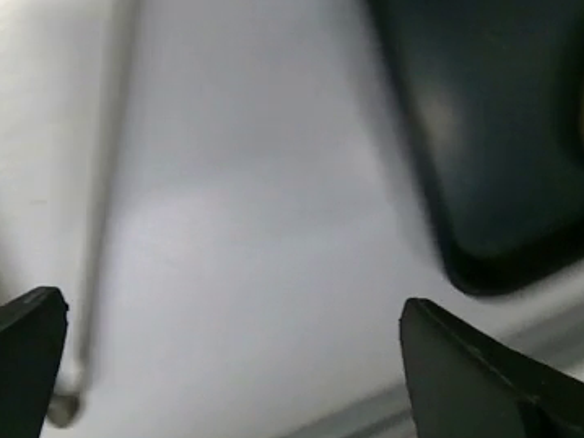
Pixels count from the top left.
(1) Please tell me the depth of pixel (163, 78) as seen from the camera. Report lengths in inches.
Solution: approx. 10.4 inches
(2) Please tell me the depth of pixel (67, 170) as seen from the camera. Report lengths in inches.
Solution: approx. 10.5 inches
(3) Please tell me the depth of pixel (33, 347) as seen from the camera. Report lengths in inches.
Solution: approx. 5.0 inches
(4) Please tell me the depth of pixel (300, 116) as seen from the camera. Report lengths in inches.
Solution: approx. 11.2 inches
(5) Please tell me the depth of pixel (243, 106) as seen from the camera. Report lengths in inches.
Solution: approx. 10.9 inches
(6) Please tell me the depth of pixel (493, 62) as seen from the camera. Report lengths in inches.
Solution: approx. 11.8 inches
